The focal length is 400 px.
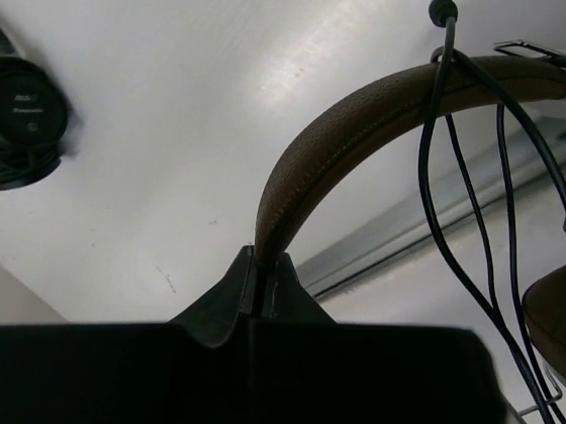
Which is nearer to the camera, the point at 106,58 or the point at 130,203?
the point at 106,58

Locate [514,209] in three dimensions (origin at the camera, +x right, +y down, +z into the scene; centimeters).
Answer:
(15.7, -0.2, 26.6)

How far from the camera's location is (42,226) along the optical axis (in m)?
0.49

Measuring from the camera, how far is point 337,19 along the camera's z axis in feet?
0.81

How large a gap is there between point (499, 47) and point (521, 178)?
86mm

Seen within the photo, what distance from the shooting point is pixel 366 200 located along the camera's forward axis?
308 mm

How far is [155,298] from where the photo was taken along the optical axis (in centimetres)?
48.7

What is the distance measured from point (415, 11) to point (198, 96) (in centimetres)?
16.7

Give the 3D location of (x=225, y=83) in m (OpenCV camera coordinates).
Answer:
(-0.043, -0.096, 0.296)

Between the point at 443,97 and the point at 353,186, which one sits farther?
the point at 353,186

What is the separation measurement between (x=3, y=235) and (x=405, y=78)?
23.85 inches

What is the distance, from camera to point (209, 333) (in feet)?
0.23

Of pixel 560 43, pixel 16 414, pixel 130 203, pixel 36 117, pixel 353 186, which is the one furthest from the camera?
pixel 130 203

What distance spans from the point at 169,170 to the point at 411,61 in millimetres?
226

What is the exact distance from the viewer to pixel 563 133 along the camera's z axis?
237 mm

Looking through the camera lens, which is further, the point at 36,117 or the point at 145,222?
the point at 145,222

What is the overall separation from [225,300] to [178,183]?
0.29m

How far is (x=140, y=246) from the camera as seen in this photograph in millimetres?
441

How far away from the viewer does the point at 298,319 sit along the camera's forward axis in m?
0.08

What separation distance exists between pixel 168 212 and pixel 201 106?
0.416ft

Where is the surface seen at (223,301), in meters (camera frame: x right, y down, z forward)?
(-0.014, 0.021, 0.092)

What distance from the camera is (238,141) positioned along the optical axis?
0.32 metres

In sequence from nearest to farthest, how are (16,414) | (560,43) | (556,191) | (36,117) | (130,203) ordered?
(16,414)
(560,43)
(556,191)
(36,117)
(130,203)
